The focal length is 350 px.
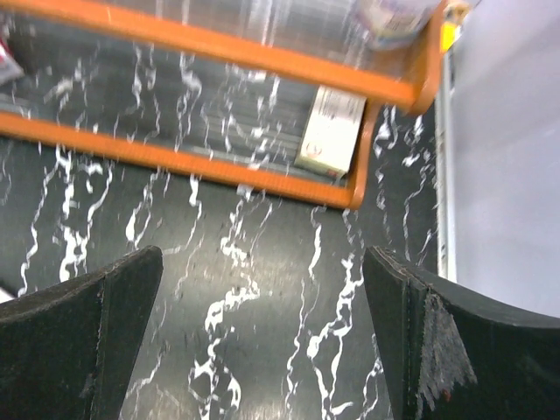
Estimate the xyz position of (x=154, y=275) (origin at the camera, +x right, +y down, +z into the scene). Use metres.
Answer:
(-0.050, 0.025, 0.137)

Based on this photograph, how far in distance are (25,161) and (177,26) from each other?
0.24 meters

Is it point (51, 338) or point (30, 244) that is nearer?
point (51, 338)

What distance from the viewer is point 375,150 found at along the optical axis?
1.394 feet

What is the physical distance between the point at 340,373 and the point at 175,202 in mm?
248

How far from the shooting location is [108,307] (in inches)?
3.92

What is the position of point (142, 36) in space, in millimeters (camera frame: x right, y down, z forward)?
(-97, -124, 240)

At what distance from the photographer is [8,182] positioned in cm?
35.0

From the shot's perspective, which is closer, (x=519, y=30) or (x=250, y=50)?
(x=250, y=50)

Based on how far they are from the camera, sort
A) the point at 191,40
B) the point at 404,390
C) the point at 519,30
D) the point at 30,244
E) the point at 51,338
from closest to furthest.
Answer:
1. the point at 51,338
2. the point at 404,390
3. the point at 191,40
4. the point at 30,244
5. the point at 519,30

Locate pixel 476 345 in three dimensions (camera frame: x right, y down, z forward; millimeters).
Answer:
(39, 26, 68)

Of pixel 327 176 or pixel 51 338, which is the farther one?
pixel 327 176

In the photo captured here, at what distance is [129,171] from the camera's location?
372 millimetres

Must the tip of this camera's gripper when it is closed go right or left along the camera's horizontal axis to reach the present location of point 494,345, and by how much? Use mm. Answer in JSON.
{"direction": "right", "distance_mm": 48}

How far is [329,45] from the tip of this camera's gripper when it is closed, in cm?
19.5

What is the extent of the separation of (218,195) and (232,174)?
0.03 metres

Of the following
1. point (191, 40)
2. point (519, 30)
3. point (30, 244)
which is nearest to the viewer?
point (191, 40)

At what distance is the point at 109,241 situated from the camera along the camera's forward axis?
0.35m

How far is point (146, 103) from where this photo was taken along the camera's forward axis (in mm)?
394

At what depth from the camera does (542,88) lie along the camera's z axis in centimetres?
34.9

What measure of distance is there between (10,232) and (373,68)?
372mm

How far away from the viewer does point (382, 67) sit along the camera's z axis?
270mm

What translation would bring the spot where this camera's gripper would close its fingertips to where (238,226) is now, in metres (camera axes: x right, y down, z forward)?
(-0.038, -0.003, 0.225)

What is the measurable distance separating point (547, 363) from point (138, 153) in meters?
0.36

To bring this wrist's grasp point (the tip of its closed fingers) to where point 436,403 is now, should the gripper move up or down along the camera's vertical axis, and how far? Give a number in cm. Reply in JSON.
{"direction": "down", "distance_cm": 3.1}

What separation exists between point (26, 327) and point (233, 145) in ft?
1.13

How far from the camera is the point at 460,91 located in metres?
0.50
